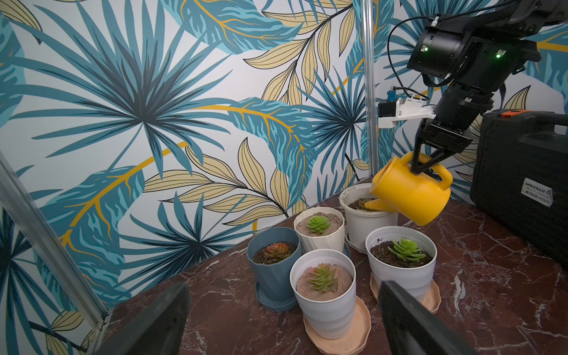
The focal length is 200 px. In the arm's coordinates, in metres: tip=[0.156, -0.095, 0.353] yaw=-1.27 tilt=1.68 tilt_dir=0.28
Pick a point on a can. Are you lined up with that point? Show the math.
Can: at (412, 194)
Where the gripper would land if lowered vertically: below the image
Offset right in the image ≈ 0.238 m
Offset up in the image ≈ 0.287 m
Image right, in the arm's axes = (cos(yaw), sin(yaw)) = (cos(-1.27), sin(-1.27)) = (0.296, -0.955)
Image up, in the arm's axes = (-sin(yaw), cos(yaw)) = (0.955, 0.296)
Move = offset right × image right + offset up × image up = 0.238 × (0.296, -0.955) + 0.287 × (0.955, 0.296) = (0.345, -0.142) m
New position = tip + move = (0.156, -0.095) + (0.345, -0.142) = (0.501, -0.237) m
Length of the move = √(0.345² + (-0.142)²) = 0.373 m
Lined up (within 0.02 m)? 0.373 ≥ 0.02, so no
